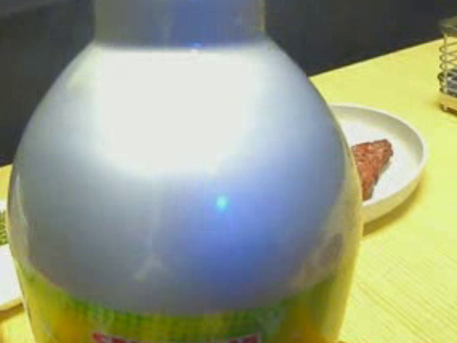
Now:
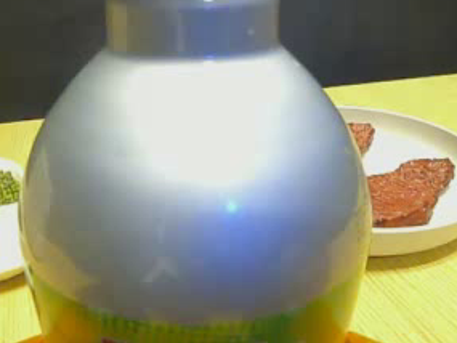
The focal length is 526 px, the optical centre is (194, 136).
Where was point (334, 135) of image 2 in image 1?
moved
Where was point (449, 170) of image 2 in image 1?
[387, 149]
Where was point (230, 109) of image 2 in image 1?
moved
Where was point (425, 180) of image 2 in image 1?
[366, 161]
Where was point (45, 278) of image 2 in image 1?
moved
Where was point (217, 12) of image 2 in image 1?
moved
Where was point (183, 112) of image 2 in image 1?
moved
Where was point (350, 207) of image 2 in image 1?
moved
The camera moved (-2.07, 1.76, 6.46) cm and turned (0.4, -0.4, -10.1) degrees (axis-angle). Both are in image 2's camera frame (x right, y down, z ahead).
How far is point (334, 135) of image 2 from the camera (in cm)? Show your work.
In image 1: it moved, so can't triangulate
Estimated depth ≈ 8.8 cm
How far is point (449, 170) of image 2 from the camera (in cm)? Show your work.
In image 1: (387, 149)
Lens distortion: too large to triangulate
Estimated depth ≈ 32.1 cm
